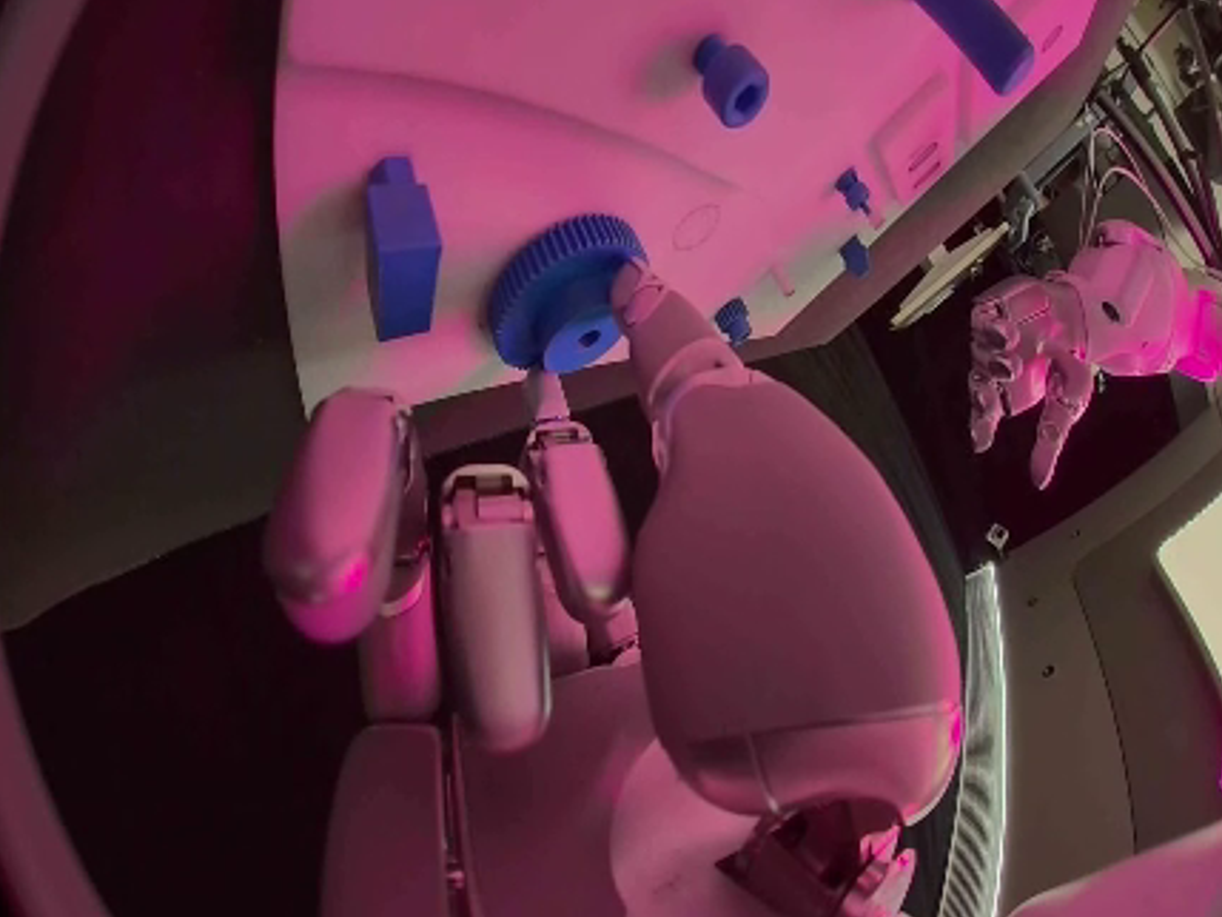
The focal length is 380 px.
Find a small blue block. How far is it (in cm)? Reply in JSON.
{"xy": [403, 243], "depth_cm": 5.6}
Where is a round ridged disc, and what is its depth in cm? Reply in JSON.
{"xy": [565, 291], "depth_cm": 11.4}
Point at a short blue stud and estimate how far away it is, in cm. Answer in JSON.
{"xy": [727, 78], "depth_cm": 6.1}
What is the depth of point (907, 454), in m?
2.00
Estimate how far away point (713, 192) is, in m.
0.14
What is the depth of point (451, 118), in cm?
6.4
